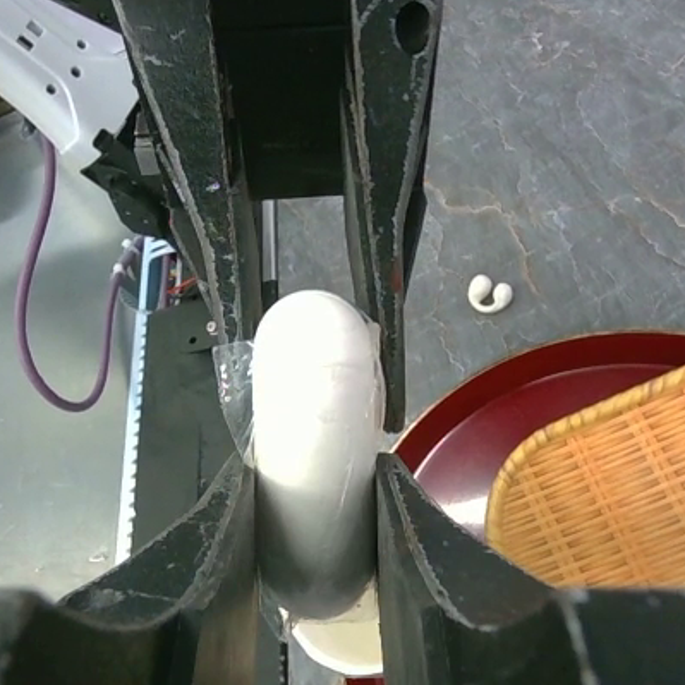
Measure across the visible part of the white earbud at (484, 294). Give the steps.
Physical size ≈ 2.7 cm
Edges: (469, 288), (509, 304)
Size in pixels = √((509 - 469)² + (304 - 288)²) = 43 px
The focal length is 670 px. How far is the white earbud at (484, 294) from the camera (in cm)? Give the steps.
Depth = focal length · physical size / size in pixels = 670 · 2.7 / 43 = 42.1 cm
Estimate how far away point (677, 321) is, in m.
0.390
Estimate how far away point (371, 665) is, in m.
0.266
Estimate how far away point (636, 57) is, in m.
0.476
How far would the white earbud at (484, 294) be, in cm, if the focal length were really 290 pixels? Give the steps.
Depth = focal length · physical size / size in pixels = 290 · 2.7 / 43 = 18.2 cm
